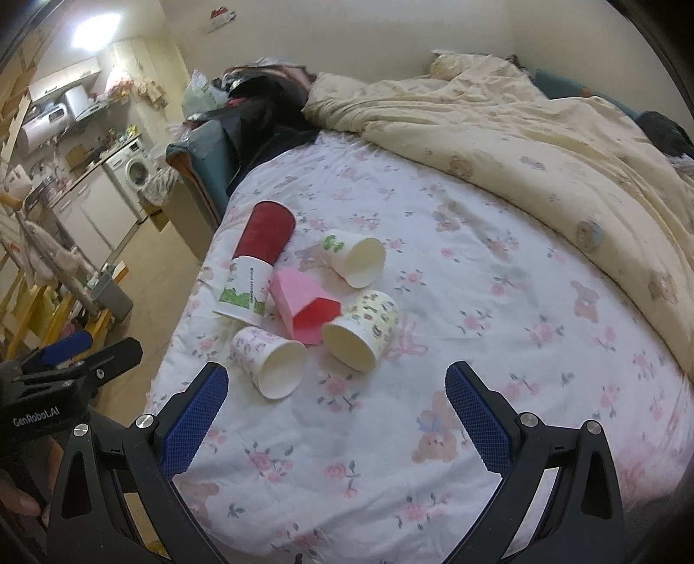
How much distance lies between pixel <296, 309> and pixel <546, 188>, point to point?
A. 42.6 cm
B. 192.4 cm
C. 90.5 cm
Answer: A
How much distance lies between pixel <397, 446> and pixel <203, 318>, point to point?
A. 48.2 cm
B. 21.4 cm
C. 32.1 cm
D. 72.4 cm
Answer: C
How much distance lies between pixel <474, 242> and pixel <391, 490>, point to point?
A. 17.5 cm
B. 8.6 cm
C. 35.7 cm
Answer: C
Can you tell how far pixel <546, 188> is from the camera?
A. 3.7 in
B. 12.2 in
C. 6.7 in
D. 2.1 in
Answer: B
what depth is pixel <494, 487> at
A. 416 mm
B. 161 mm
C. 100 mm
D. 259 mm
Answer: B
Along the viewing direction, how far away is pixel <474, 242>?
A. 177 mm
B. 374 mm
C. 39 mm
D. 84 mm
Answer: B
